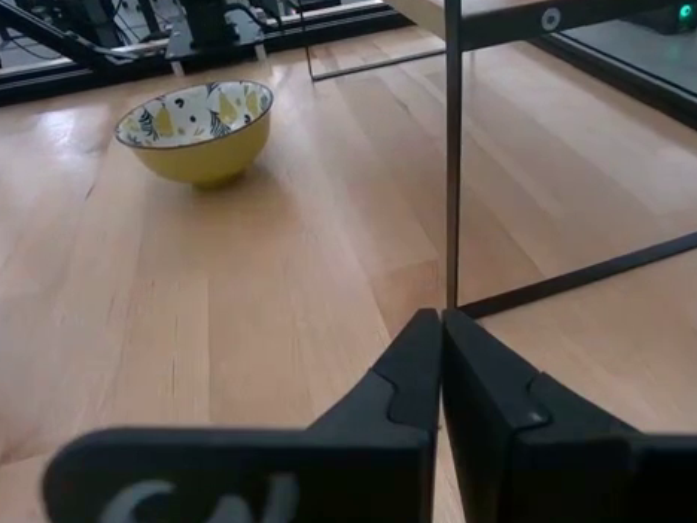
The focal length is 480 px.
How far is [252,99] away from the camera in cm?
41.8

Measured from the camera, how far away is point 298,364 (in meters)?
0.24

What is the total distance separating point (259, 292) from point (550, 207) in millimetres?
193

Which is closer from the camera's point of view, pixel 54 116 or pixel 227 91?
pixel 227 91

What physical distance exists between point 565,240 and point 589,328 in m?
0.07

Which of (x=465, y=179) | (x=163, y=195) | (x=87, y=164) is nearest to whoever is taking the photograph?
(x=465, y=179)

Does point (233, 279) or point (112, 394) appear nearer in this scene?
point (112, 394)

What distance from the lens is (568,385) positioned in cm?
20.7

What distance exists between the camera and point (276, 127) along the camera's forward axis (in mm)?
472

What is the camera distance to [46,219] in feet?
1.32

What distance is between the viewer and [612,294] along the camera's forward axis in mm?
242

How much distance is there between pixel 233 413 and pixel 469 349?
0.571 ft

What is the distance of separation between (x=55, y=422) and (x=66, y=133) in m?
0.40

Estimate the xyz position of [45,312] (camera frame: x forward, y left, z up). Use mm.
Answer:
(311, 184, -31)

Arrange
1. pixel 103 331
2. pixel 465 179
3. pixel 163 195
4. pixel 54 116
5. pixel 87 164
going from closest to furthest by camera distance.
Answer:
pixel 103 331, pixel 465 179, pixel 163 195, pixel 87 164, pixel 54 116

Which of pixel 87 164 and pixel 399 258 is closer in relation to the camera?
pixel 399 258

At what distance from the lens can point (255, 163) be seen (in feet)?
1.38

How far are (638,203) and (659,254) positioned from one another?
0.05 metres

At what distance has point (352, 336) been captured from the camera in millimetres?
253

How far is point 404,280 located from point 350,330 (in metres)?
0.05

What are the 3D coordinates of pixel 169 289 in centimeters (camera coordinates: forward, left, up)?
(30.7, 10.9, -1.7)

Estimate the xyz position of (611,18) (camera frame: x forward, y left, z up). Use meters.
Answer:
(0.168, -0.097, 0.090)

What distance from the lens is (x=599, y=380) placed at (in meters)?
0.21
